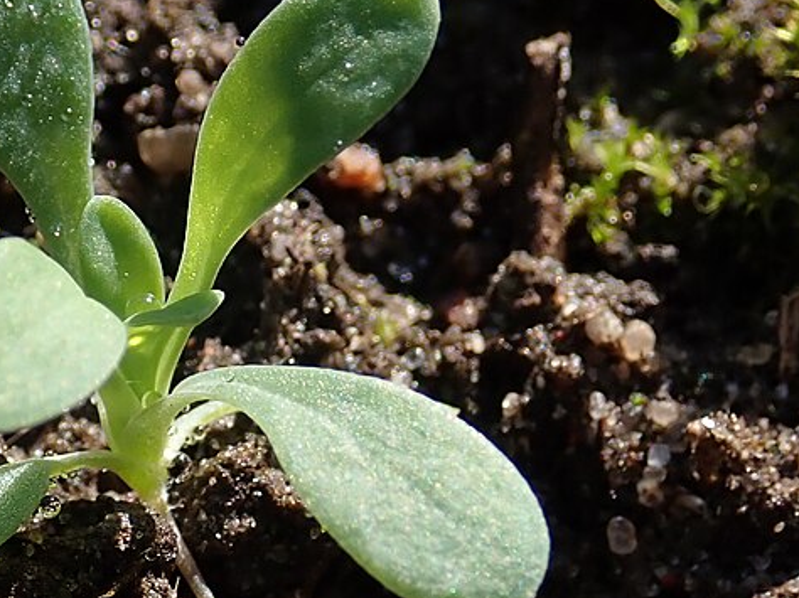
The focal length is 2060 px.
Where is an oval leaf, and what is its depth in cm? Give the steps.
Position in the image: (398, 482)
Edge pixels: (209, 371), (536, 583)
Size in the image = √((536 − 209)² + (583 − 371)²) = 390 px
True size ≈ 1.4 cm
Distance from the camera = focal length × true size ÷ size in the image = 2060 × 1.4 ÷ 390 = 7.4 cm
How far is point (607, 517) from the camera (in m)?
0.092
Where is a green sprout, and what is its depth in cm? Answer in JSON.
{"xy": [115, 273], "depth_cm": 8.3}
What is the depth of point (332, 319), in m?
0.095
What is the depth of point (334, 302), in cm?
9.5
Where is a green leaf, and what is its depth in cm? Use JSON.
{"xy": [0, 44], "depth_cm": 8.5}
